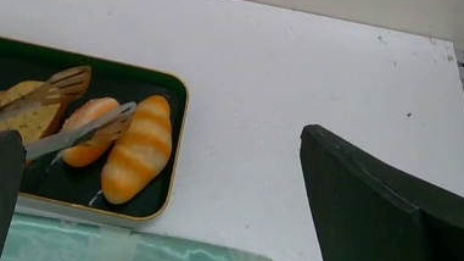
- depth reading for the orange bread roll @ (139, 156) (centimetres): 50
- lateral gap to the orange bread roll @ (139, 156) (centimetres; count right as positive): -3
